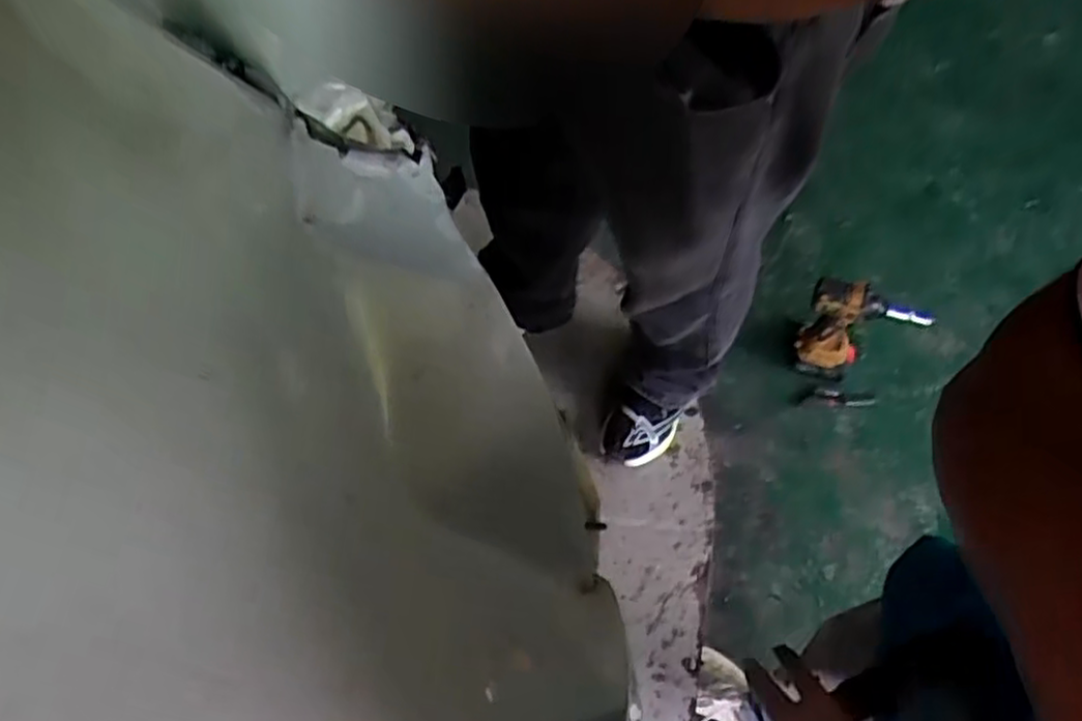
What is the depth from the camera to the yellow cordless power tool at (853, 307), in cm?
148.2
